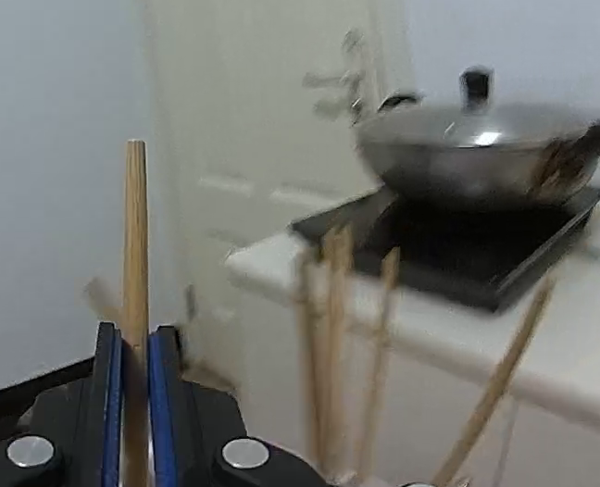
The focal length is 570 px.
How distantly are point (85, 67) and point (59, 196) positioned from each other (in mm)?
393

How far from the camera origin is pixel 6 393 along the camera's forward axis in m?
1.548

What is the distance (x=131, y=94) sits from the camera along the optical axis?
1.637m

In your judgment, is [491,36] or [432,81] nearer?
[491,36]

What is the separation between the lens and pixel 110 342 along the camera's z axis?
10.8 centimetres

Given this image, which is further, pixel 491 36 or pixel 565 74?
pixel 491 36

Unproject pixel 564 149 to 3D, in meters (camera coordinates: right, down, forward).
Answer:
(0.264, -0.082, 0.513)

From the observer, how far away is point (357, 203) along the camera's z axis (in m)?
0.731

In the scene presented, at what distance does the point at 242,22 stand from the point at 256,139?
0.280 m

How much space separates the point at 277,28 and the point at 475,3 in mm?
488

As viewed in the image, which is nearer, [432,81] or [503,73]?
[503,73]

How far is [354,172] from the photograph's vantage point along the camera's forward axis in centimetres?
116.1

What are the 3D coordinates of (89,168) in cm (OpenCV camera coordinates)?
(-61.8, -22.3, 160.1)

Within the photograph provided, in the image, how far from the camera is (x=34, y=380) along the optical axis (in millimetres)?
1609

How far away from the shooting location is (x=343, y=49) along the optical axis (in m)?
1.068

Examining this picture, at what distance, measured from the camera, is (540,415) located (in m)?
0.412

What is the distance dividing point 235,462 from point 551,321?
0.473m
